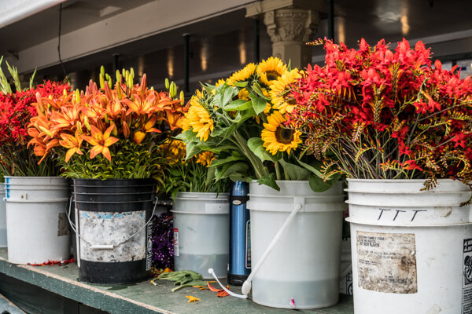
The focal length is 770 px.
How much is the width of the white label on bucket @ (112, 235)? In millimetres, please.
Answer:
The white label on bucket @ (112, 235): about 222 millimetres.
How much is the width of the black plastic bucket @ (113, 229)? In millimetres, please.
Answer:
The black plastic bucket @ (113, 229): about 254 millimetres.
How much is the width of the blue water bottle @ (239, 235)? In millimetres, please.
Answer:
The blue water bottle @ (239, 235): about 65 millimetres.
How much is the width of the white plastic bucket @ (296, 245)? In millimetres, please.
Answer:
The white plastic bucket @ (296, 245): about 260 millimetres.
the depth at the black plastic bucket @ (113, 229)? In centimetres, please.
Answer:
258.9 centimetres from the camera.
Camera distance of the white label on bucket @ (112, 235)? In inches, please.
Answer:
The camera is 101.9 inches from the white label on bucket @ (112, 235).
